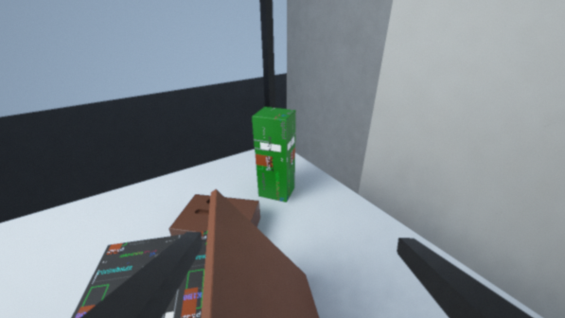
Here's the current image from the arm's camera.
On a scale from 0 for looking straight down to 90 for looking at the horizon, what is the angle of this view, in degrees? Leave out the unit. 61
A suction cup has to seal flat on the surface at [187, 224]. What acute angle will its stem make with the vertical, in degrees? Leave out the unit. 0
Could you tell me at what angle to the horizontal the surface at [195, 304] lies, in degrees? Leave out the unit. 0
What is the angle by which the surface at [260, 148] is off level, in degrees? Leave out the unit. 90
